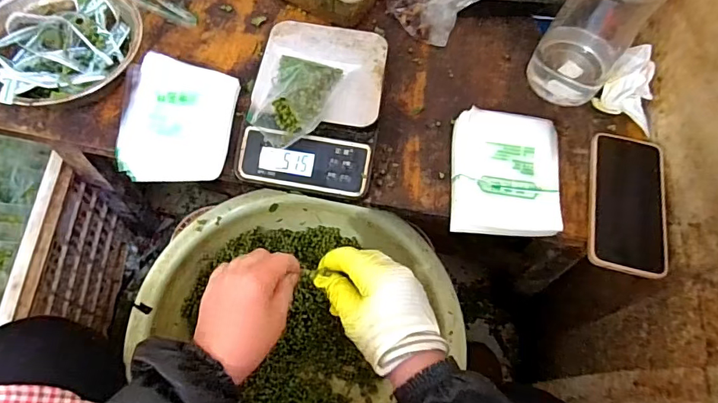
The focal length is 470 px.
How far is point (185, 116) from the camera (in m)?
0.541
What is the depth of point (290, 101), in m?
0.486
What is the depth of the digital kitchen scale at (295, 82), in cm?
55.4
